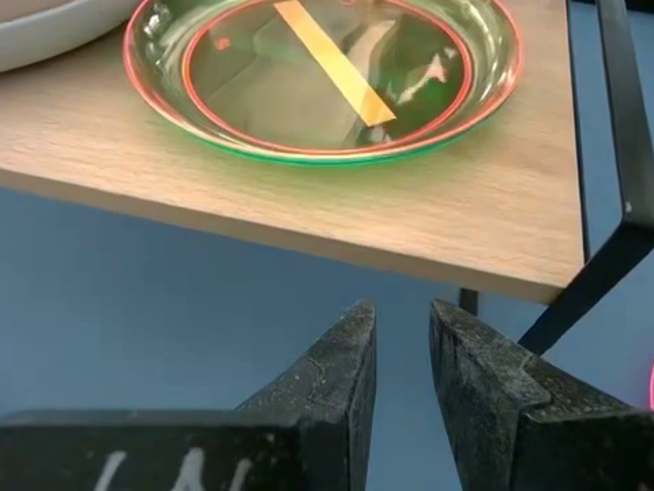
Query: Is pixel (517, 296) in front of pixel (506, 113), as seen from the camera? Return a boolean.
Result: True
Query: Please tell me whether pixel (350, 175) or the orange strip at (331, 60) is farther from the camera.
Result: orange strip at (331, 60)
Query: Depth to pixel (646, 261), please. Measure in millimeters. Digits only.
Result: 293
